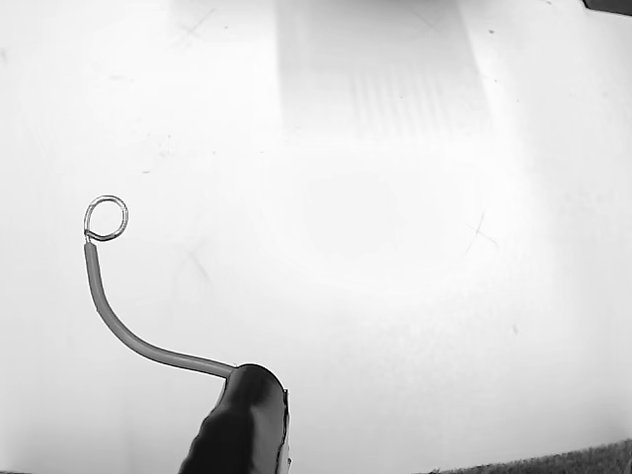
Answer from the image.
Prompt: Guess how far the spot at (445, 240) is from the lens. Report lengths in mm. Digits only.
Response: 259

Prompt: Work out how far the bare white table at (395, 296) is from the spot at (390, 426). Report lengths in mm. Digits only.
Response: 49

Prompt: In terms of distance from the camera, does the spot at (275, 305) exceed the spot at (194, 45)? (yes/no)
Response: No.

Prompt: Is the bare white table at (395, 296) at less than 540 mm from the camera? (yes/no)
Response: Yes.

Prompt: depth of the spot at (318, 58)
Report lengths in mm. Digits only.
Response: 294

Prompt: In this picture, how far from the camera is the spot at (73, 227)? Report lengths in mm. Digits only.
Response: 255

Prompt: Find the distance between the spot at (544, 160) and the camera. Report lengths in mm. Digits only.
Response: 276

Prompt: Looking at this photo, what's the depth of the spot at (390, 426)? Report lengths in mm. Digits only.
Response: 229

